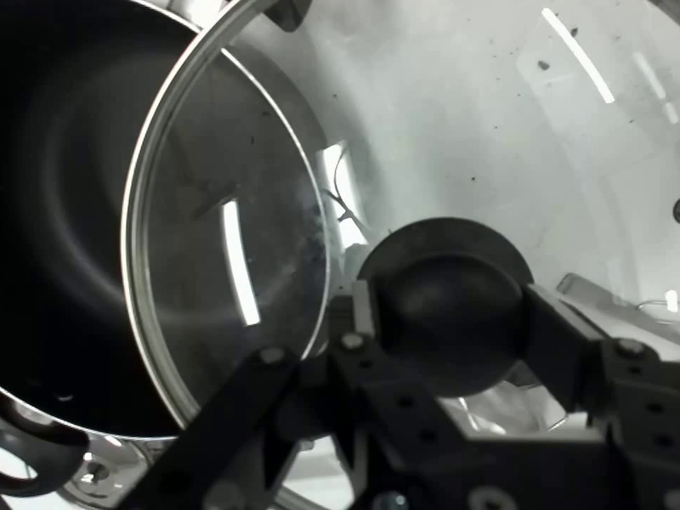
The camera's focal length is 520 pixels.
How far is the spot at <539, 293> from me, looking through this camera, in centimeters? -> Along the camera's viewing axis, the spot at <539, 293> is 15.5 cm out.
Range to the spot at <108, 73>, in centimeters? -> From the look of it, the spot at <108, 73> is 35.3 cm from the camera.
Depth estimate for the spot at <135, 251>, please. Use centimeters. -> In this image, the depth of the spot at <135, 251> is roughly 21.9 cm.
